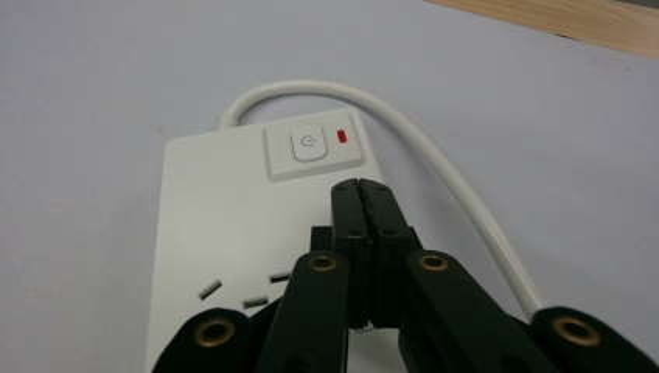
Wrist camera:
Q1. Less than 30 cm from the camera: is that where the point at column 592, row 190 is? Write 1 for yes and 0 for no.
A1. 1

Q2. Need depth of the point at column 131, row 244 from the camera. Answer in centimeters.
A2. ~14.4 cm

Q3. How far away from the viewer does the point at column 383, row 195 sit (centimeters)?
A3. ~9.2 cm

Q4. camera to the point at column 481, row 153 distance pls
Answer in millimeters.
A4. ~161 mm

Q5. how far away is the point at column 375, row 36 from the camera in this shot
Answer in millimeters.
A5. ~214 mm

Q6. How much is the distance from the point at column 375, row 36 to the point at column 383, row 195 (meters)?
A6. ~0.157 m

